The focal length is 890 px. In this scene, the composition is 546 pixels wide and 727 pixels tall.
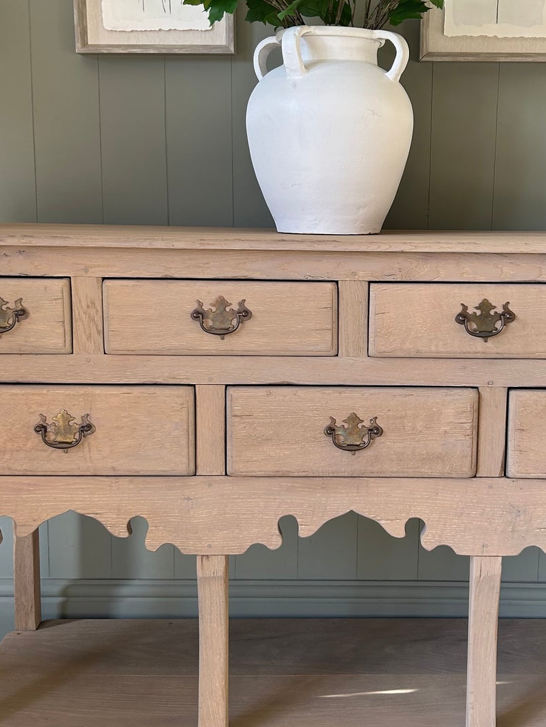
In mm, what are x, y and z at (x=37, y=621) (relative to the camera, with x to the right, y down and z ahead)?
(-535, 593, 2114)

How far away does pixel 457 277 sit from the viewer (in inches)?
57.3

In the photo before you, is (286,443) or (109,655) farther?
(109,655)

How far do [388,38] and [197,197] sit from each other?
0.65 m

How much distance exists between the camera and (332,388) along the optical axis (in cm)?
149

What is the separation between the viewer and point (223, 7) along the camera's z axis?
158cm

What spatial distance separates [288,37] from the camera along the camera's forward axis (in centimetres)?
155

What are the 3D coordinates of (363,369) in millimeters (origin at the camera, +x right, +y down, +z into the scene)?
(152, 10, 1485)

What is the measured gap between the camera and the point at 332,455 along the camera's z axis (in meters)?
1.51

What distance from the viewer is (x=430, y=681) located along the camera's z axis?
1798mm

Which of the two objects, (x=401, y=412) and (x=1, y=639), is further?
(x=1, y=639)

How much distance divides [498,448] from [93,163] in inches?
45.5

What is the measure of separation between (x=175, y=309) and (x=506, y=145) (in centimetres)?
97

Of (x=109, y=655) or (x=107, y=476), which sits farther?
(x=109, y=655)

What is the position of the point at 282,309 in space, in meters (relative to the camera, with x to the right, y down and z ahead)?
(0.02, -0.09, 1.47)

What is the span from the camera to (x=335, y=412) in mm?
1494

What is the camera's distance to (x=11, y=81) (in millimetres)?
2075

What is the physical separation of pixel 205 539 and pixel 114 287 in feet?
1.49

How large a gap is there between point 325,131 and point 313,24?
1.37 ft

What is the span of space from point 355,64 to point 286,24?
15.1 inches

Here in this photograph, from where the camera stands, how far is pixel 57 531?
2.20 meters
